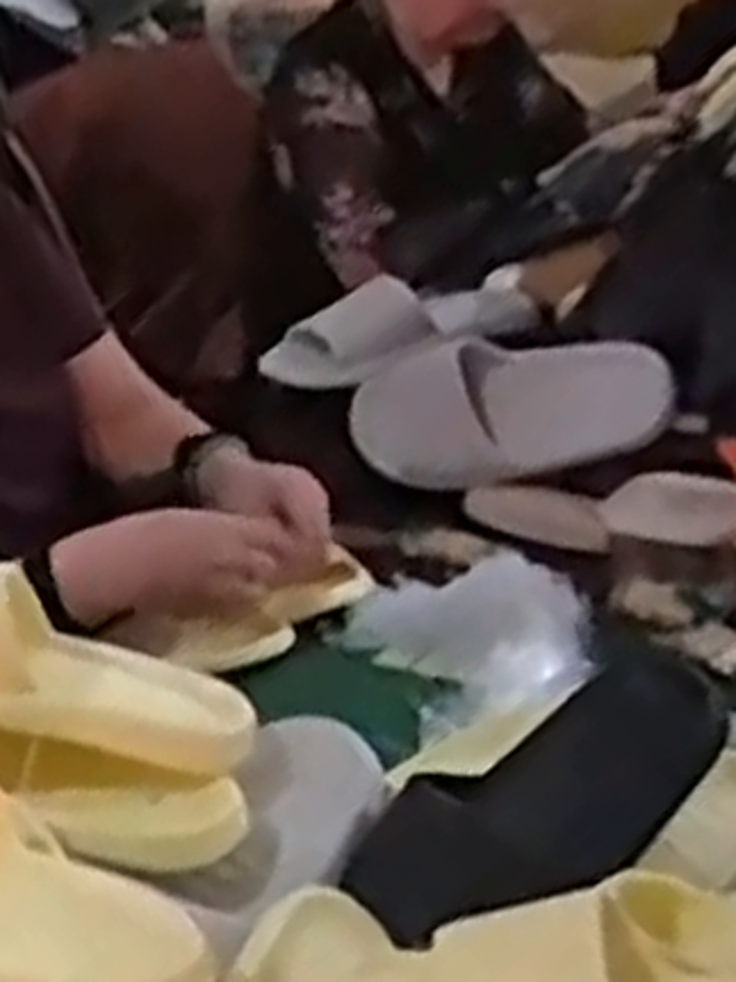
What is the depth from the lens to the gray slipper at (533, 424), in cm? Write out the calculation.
Edge pixels: (349, 422), (675, 401)
True size parallel to the image plane ≈ 29.5 cm
Size in the image = sqrt((675 - 349)^2 + (422 - 401)^2) = 327 px
Focal length ≈ 1790 px
Distance = focal length * true size / size in the image = 1790 * 29.5 / 327 = 161.5 cm
